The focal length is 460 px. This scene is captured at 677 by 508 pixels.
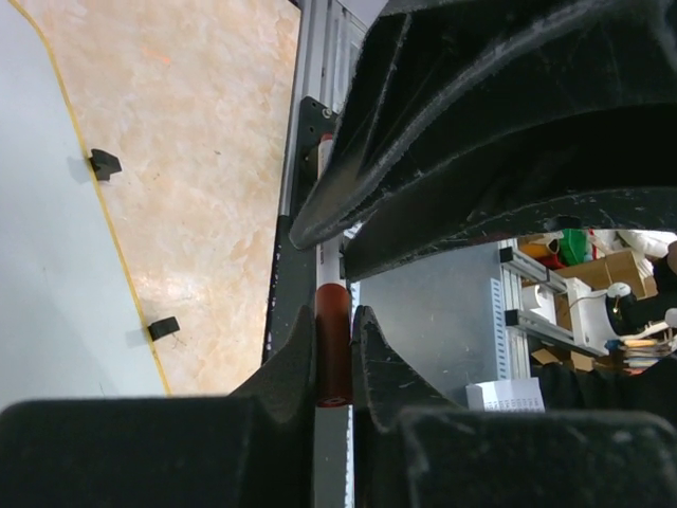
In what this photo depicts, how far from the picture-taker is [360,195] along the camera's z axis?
0.421ft

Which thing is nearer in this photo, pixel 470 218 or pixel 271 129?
pixel 470 218

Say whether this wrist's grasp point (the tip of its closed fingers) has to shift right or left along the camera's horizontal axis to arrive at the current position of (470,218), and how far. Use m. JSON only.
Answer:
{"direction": "right", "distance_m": 0.038}

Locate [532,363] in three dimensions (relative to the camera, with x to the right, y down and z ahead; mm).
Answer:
(392, 221, 918)

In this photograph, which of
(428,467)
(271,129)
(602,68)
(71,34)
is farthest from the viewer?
(271,129)

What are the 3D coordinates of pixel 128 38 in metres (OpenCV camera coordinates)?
(-0.205, -0.210, 0.443)

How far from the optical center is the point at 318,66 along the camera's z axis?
641mm

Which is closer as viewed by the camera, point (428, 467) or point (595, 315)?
point (428, 467)

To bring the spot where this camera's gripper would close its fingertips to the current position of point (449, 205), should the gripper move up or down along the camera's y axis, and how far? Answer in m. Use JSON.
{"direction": "up", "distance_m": 0.034}

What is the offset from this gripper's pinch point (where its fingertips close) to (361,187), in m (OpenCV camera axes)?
(0.006, -0.038, -0.023)

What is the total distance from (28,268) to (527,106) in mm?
245

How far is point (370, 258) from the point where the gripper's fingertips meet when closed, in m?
0.023

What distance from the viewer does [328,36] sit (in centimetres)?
67.4

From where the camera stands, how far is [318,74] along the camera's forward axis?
2.087 ft

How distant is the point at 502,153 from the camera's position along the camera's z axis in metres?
0.134

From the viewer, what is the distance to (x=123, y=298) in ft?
1.246

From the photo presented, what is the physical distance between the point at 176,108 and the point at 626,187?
0.447 meters

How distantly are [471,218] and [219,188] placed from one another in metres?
0.383

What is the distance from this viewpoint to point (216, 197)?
0.470m

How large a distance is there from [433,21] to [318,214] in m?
0.062

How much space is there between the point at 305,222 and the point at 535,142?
0.238 feet

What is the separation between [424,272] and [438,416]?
67.1 centimetres

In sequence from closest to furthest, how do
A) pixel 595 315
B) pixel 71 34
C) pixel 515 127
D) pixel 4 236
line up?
pixel 515 127, pixel 4 236, pixel 71 34, pixel 595 315

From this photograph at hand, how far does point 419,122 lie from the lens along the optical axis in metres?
0.106

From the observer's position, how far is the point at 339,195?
136 mm

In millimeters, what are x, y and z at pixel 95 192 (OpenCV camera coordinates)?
(-201, -51, 377)

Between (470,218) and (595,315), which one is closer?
(470,218)
